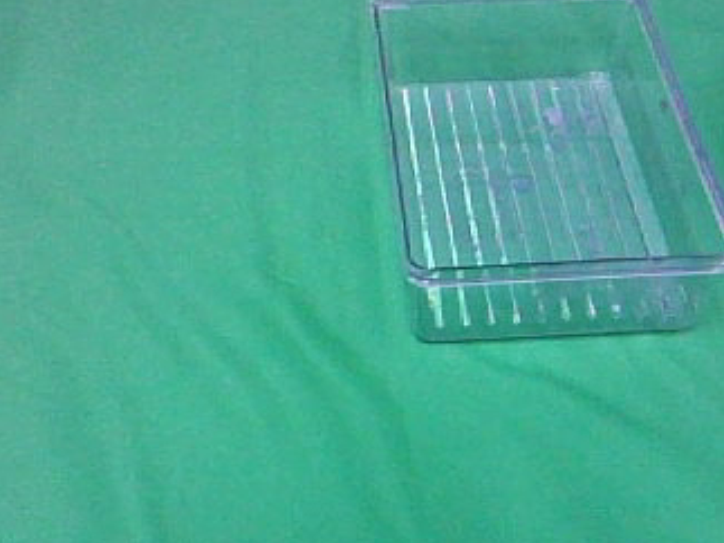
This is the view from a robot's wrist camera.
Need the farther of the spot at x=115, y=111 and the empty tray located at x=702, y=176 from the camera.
The spot at x=115, y=111
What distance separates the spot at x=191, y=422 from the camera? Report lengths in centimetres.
43.5 cm
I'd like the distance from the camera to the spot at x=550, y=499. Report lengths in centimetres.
41.3 cm
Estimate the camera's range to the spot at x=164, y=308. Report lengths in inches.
18.7 in
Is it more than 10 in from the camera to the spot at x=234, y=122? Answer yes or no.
Yes
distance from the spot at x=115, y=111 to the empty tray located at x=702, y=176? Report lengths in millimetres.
288 mm
